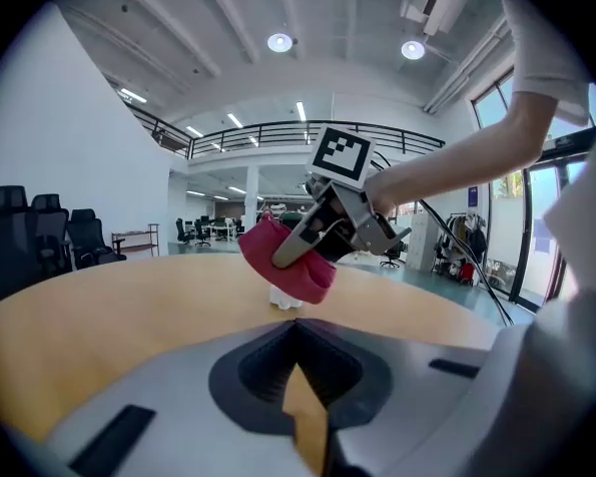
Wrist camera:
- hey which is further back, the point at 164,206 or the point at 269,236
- The point at 164,206
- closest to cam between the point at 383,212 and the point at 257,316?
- The point at 383,212
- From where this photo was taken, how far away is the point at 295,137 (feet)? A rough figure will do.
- 12 ft
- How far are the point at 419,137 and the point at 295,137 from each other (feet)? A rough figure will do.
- 11 ft
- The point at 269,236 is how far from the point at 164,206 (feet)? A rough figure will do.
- 11 ft
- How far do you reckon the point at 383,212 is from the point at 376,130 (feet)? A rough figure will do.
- 15 ft
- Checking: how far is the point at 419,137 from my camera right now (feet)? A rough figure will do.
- 10 ft
